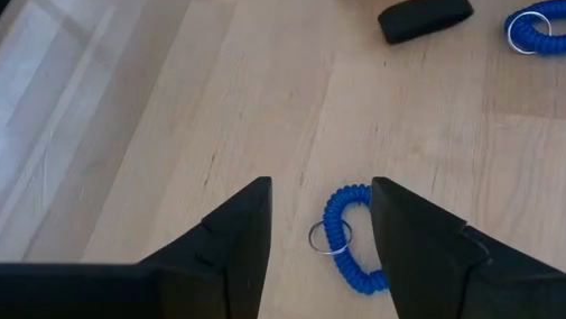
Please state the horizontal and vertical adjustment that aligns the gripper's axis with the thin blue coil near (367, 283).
3.2 cm right; 8.4 cm down
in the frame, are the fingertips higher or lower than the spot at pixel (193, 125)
lower
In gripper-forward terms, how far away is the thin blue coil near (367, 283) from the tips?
5.3 cm
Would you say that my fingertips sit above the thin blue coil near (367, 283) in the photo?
yes
